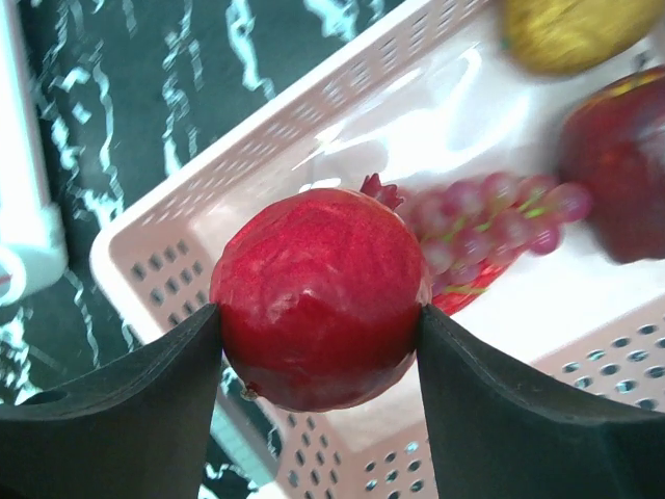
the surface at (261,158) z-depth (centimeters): 24.2
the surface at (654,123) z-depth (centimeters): 18.1
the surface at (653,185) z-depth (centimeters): 18.6
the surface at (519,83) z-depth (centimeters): 24.2
